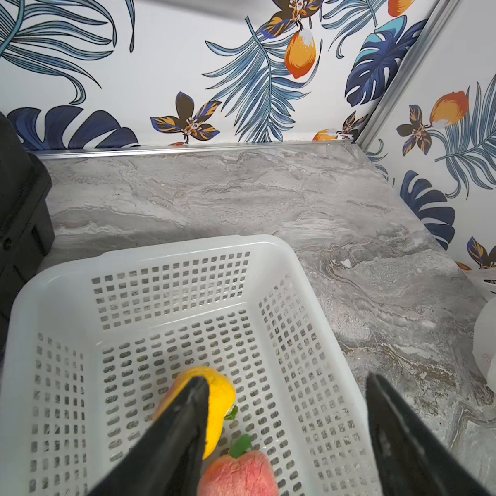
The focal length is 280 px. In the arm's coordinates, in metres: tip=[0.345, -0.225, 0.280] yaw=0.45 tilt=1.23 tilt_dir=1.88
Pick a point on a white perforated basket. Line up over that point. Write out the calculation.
White perforated basket: pixel (122, 317)
Spot straight below the gripper: (194, 463)
Gap right in the picture ≈ -0.109 m
Gap up in the picture ≈ 0.118 m
Picture right, in the arm's axes = (cos(yaw), sin(yaw)) = (cos(0.45), sin(0.45)) = (0.900, 0.435)
Picture up, in the arm's axes = (-sin(yaw), cos(yaw)) = (-0.435, 0.900)
Move = gap right × picture right + gap up × picture up = -0.109 × (0.900, 0.435) + 0.118 × (-0.435, 0.900) = (-0.149, 0.059) m
Target = tip + move = (0.345, -0.225) + (-0.149, 0.059) = (0.196, -0.166) m
Length of the move = √((-0.149)² + 0.059²) = 0.160 m
Already lined up (within 0.02 m)? 0.160 ≥ 0.02, so no
